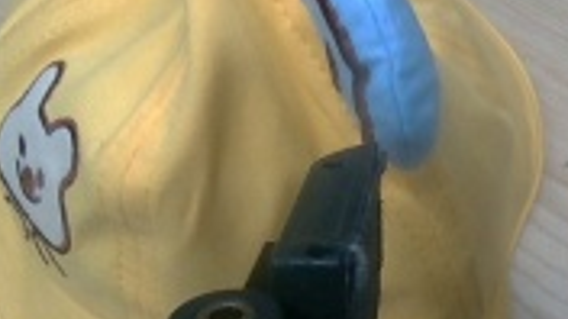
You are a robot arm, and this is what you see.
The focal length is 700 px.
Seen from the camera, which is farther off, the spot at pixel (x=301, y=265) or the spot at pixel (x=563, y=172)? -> spot at pixel (x=563, y=172)
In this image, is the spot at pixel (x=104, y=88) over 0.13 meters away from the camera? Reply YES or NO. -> YES
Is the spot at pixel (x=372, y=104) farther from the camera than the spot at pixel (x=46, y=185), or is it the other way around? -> spot at pixel (x=46, y=185)
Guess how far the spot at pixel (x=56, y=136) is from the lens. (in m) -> 0.169
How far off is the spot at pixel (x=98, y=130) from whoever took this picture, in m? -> 0.158
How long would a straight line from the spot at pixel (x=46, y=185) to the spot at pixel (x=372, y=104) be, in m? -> 0.093
